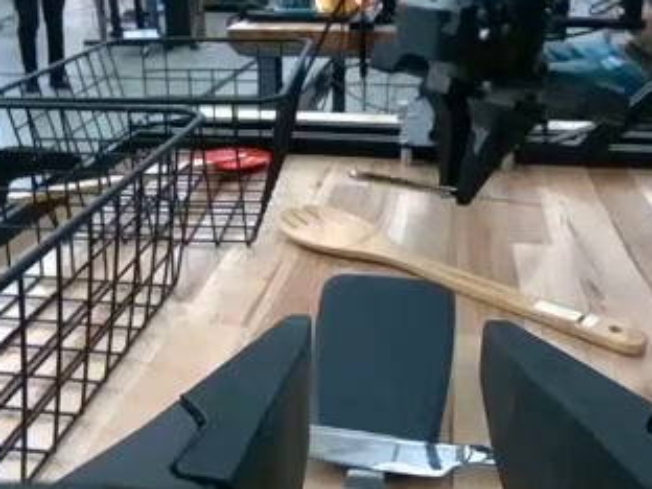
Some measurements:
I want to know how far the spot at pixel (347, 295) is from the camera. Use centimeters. 37.2 cm
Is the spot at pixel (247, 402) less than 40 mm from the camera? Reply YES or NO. NO
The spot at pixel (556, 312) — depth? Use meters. 0.380 m
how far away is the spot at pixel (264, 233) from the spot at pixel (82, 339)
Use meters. 0.159 m
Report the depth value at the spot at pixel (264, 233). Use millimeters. 501 mm
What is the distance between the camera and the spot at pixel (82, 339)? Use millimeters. 387 mm
